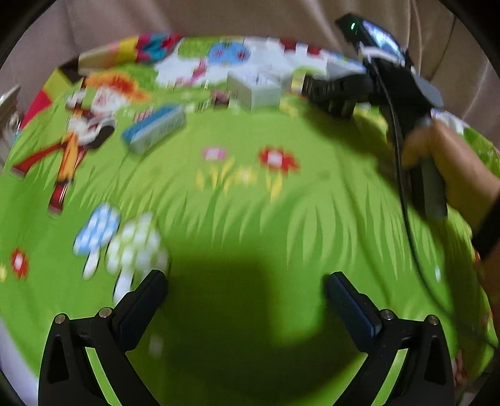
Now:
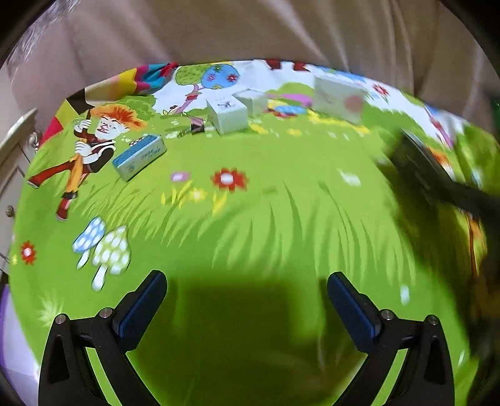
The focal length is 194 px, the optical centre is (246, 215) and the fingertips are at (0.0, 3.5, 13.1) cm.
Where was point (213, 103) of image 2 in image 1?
[239, 77]
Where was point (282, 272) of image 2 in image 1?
[353, 266]
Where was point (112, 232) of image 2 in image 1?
[132, 223]
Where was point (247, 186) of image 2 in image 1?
[300, 168]
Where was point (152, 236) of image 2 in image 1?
[197, 228]
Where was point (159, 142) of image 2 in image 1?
[180, 113]
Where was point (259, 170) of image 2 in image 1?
[306, 151]
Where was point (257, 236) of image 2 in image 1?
[326, 226]
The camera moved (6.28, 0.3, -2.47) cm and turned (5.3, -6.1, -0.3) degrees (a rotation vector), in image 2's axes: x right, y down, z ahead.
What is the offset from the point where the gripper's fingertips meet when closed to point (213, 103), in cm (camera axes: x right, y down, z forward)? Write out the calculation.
Match in image 1: (239, 77)
Lens distortion: too large to triangulate
Depth ~ 24.5 cm
Right of the camera ~ -4.9 cm
Down from the camera ~ -16.5 cm
From the fingertips = (right, down, depth) - fingertips = (-4.9, -16.5, 24.5) - (0.0, 3.5, 13.1) = (-4.9, -20.0, 11.4) cm
Between the fingers? no
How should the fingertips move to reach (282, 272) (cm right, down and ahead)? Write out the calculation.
Match in image 1: (353, 266)
Lens distortion: too large to triangulate
Depth ~ 12.9 cm
Right of the camera ~ 2.5 cm
Down from the camera ~ 3.9 cm
From the fingertips = (right, down, depth) - fingertips = (2.5, 3.9, 12.9) - (0.0, 3.5, 13.1) = (2.5, 0.4, -0.2) cm
Between the fingers? maybe
